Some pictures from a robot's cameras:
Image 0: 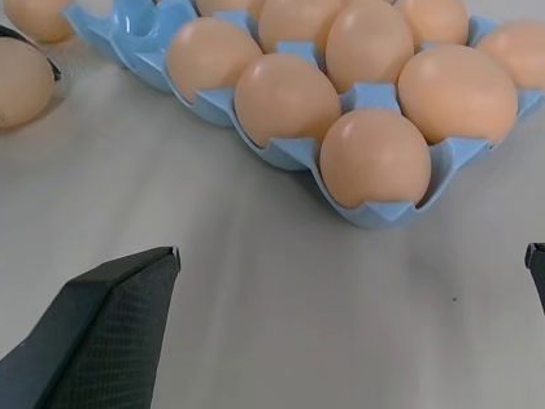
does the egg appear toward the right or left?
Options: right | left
right
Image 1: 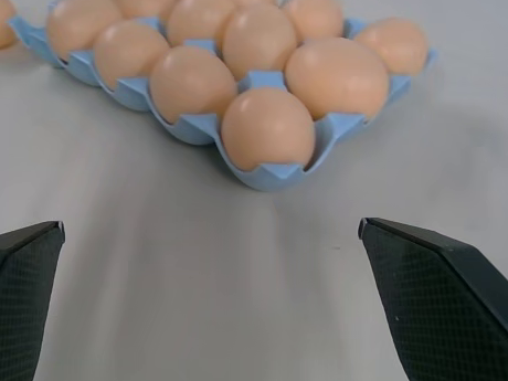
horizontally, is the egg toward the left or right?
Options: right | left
right
